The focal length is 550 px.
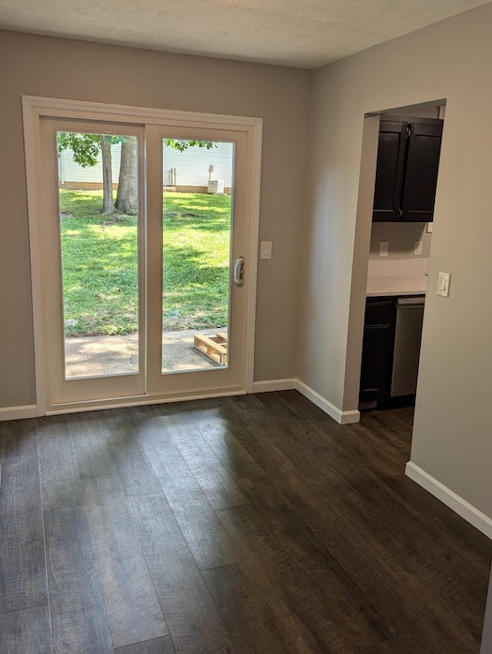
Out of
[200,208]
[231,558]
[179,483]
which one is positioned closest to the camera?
[231,558]

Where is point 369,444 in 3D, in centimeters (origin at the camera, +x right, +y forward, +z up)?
(82, 370, -78)

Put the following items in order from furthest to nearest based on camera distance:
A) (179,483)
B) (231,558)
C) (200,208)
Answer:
(200,208), (179,483), (231,558)

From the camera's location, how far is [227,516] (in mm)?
2803

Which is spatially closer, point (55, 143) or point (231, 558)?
point (231, 558)

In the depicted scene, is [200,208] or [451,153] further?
[200,208]

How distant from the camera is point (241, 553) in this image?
2531 millimetres

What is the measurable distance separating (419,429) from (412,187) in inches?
73.4

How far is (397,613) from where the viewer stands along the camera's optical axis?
87.4 inches

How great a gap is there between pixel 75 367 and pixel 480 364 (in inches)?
105

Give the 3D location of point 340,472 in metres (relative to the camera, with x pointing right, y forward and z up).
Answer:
(0.56, 3.30, -0.86)

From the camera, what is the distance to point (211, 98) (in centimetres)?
385

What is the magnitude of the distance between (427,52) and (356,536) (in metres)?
2.55

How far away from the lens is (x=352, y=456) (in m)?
3.51

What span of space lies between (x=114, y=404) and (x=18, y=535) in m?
1.55

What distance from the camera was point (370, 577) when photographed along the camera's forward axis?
2.42m

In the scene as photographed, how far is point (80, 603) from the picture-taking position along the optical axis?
7.21 ft

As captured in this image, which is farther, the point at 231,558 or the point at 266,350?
the point at 266,350

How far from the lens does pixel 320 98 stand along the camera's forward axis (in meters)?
4.01

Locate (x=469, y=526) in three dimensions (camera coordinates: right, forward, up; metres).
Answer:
(1.13, 2.83, -1.00)

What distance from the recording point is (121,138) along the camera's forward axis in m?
3.70

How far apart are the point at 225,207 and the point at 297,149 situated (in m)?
0.74

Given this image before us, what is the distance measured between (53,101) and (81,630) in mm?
2978
